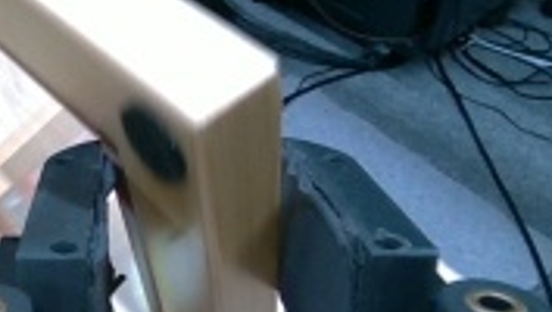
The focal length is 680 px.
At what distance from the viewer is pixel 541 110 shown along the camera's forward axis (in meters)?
1.777

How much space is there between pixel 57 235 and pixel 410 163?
4.952ft

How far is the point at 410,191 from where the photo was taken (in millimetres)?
1485

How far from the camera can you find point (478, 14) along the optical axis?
1.870 metres

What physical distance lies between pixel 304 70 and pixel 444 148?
15.07 inches

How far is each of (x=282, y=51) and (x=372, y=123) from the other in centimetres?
31.6

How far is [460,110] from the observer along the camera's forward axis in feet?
5.641

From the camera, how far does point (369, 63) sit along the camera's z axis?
1.775 metres

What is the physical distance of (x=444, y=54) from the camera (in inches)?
74.70

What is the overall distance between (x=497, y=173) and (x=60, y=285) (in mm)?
1580

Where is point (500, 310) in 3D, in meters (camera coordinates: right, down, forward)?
(0.022, 0.015, 0.073)

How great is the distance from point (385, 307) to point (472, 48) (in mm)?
1954

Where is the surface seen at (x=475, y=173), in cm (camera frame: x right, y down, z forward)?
(41.3, 3.6, 156.2)

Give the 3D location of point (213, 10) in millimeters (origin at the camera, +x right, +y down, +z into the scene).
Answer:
(-160, -367, 1716)

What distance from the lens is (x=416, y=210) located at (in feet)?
4.746

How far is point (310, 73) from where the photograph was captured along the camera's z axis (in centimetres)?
174.4

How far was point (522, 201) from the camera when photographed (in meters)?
1.519
